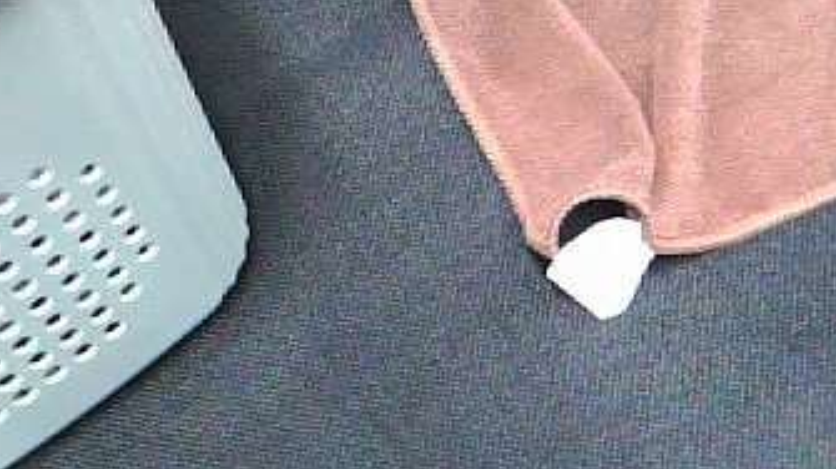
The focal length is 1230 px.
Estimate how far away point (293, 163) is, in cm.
42.2
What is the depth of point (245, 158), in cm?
42.6
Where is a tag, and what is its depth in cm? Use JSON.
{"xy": [595, 268], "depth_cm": 37.3}
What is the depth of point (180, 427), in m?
0.384
